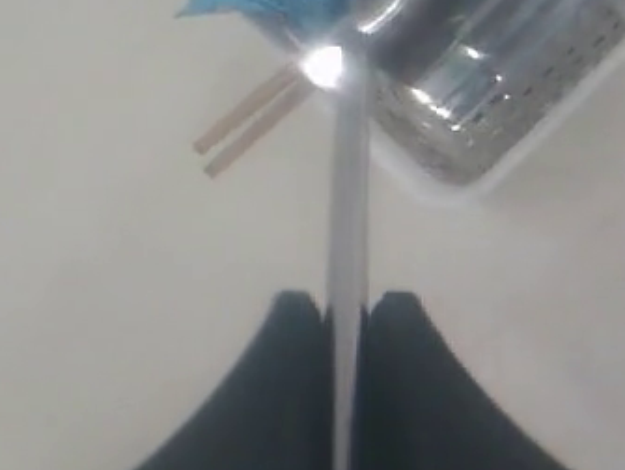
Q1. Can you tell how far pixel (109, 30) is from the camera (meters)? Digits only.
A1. 0.445

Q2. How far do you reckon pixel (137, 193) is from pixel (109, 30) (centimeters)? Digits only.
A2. 8.2

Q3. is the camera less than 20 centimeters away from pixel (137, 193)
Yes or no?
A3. No

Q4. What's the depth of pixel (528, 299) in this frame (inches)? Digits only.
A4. 14.9

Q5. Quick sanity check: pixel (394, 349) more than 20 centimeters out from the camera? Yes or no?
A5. No

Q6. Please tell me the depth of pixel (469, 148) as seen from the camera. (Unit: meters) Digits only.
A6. 0.324

